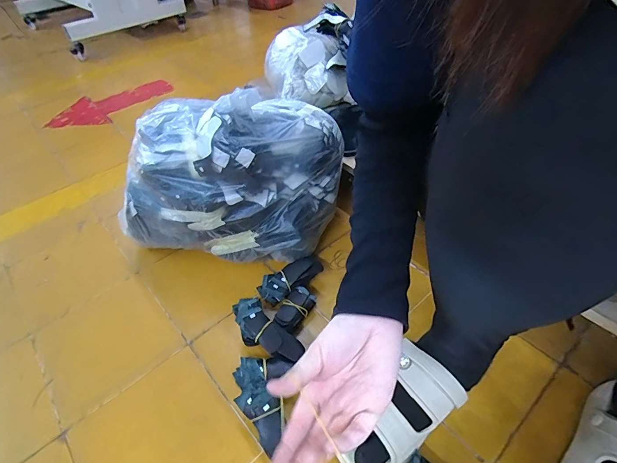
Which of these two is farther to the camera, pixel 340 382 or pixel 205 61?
pixel 205 61

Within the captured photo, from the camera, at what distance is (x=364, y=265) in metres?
0.344

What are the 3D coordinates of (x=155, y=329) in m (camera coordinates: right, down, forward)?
(-0.260, 0.167, 0.576)

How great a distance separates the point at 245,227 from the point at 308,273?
13.6 centimetres

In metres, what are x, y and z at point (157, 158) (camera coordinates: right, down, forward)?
(-0.246, -0.119, 0.553)

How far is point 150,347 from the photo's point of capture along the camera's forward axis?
553 mm

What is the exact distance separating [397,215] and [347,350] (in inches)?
5.74

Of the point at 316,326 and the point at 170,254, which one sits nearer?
the point at 316,326

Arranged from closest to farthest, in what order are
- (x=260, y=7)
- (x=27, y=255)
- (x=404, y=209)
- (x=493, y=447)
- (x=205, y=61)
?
(x=404, y=209) → (x=493, y=447) → (x=27, y=255) → (x=205, y=61) → (x=260, y=7)

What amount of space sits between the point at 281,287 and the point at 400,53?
428 millimetres

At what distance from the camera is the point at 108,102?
1.181 meters

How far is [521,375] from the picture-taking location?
53.9 centimetres

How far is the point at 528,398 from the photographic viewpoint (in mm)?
516

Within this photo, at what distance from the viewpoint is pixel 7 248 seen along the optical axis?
689 mm

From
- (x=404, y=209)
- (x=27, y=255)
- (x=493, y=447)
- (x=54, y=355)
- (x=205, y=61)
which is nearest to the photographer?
(x=404, y=209)

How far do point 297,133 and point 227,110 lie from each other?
122 millimetres

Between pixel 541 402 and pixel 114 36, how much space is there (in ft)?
6.596

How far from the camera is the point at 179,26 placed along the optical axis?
171.9 centimetres

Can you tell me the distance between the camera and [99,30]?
1.527m

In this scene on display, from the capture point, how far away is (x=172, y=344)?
0.557 m

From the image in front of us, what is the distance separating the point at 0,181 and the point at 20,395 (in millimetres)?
716

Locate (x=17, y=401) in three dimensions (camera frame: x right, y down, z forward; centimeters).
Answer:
(-43.5, 25.3, 48.9)

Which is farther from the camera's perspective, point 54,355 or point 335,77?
point 335,77
